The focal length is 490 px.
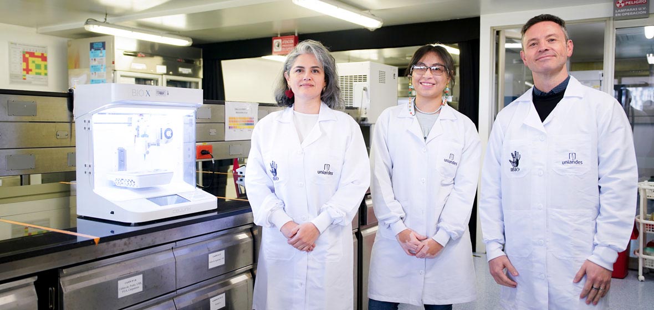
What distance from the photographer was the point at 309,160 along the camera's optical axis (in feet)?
6.11

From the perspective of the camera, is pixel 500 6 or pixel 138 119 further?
pixel 500 6

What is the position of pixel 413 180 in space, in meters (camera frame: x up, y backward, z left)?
(-0.10, -1.99, -0.35)

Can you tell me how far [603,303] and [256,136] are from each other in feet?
4.43

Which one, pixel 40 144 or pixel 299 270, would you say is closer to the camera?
pixel 299 270

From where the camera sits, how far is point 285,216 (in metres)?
1.81

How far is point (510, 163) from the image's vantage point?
1.73m

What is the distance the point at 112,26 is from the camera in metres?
5.60

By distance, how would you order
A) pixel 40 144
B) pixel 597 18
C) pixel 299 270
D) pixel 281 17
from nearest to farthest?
pixel 299 270
pixel 40 144
pixel 597 18
pixel 281 17

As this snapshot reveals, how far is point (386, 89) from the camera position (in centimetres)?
398

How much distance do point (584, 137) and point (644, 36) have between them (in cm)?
368

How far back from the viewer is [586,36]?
513 centimetres

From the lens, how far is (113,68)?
614cm

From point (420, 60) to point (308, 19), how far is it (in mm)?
3852

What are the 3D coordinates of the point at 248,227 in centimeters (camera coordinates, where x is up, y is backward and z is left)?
(-32, -213, 34)

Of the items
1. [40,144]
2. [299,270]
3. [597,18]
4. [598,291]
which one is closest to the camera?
[598,291]

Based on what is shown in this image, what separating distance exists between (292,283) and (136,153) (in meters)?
0.81

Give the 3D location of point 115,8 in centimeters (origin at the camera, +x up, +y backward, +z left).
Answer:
(158, -525, 227)

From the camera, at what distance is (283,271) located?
1858 millimetres

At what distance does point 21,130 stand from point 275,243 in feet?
4.81

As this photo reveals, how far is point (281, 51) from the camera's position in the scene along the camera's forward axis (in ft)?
21.6

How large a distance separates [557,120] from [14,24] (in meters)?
6.61

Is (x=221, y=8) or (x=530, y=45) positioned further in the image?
(x=221, y=8)
